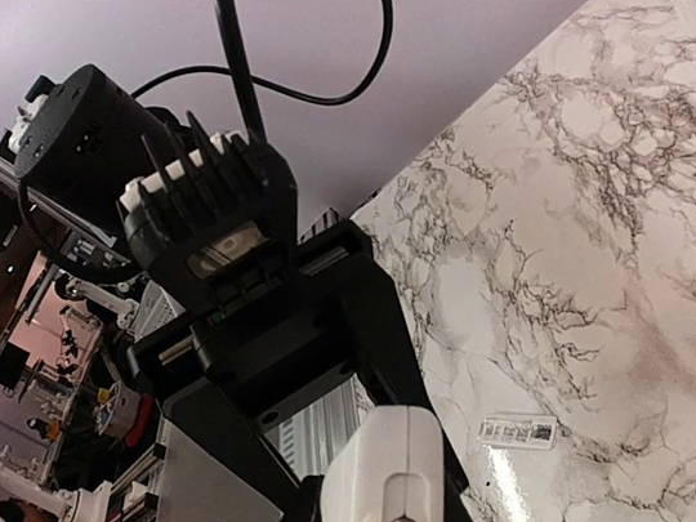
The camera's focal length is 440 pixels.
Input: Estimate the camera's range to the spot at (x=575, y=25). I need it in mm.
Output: around 484 mm
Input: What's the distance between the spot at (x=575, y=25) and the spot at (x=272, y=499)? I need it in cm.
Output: around 62.4 cm
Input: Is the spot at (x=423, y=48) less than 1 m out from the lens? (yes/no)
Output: yes
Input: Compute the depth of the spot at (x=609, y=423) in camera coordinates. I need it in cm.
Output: around 23.1 cm
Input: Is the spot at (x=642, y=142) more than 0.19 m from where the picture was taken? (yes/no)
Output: yes
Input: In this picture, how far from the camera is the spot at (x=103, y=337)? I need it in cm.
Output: around 323.7 cm
